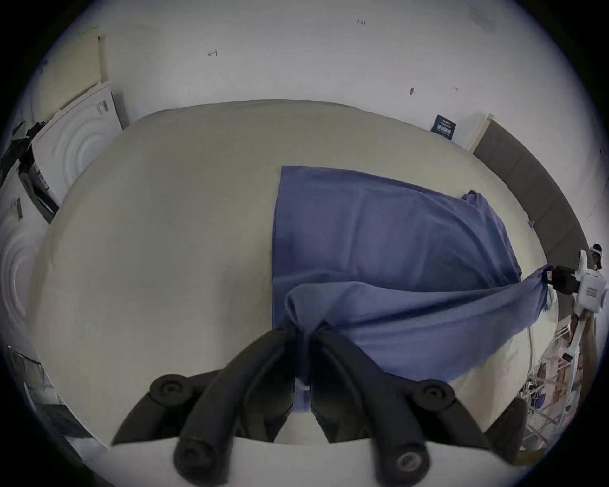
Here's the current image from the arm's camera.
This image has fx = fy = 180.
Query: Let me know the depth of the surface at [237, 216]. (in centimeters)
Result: 23.8
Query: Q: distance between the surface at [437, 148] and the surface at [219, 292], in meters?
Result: 0.880
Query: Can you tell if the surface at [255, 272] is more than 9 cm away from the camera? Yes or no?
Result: yes
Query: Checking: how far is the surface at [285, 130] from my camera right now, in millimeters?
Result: 415
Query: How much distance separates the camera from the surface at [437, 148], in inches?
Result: 21.8
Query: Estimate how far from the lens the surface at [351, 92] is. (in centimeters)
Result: 63.6
